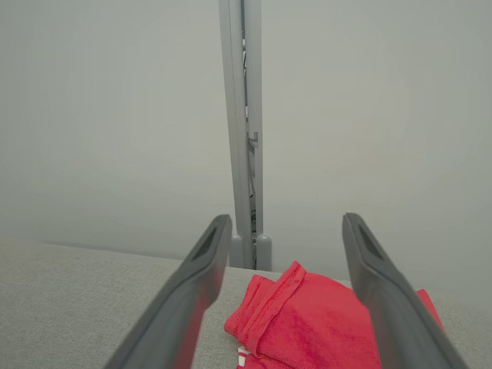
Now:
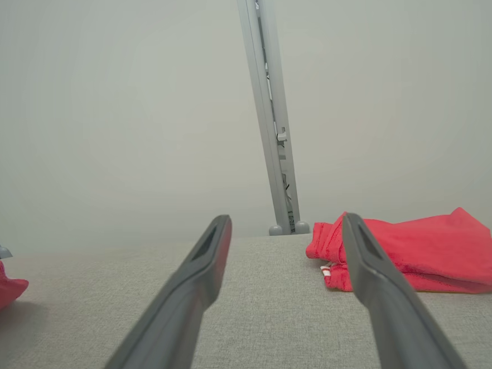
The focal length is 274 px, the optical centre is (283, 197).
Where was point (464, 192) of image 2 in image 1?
[442, 235]
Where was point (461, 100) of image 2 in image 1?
[461, 137]
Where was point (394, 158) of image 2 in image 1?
[374, 186]
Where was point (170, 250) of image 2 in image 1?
[88, 269]
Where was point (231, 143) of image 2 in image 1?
[194, 137]
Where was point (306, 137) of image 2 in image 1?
[280, 146]
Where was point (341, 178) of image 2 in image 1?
[313, 197]
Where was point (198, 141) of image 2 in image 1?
[157, 128]
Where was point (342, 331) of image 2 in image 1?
out of view
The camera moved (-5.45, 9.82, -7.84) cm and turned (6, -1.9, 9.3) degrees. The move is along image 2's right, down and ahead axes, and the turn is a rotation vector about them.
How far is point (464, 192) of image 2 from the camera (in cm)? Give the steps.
Same point in image 1: (442, 235)
Lens distortion: small
With the camera's turn undone = (442, 235) rotated by (-6, 1.9, -9.3) degrees = (464, 238)
Disparity in y = 238 − 192 = 46 px
Pixels from centre = 238 − 197 = 41 px
Depth = (focal length × move down − pixels from centre × move ahead) / disparity = (274 × 9.82 − 41 × (-7.84)) / 46 = (2690.68 − (-321.44)) / 46 = 3012.12 / 46 = 65.5 cm
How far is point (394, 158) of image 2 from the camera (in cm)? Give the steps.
Same point in image 1: (374, 186)
Lens distortion: small
With the camera's turn undone = (374, 186) rotated by (-6, 1.9, -9.3) degrees = (383, 199)
Disparity in y = 199 − 158 = 41 px
Pixels from centre = 199 − 197 = 2 px
Depth = (focal length × move down − pixels from centre × move ahead) / disparity = (274 × 9.82 − 2 × (-7.84)) / 41 = (2690.68 − (-15.68)) / 41 = 2706.36 / 41 = 66.0 cm
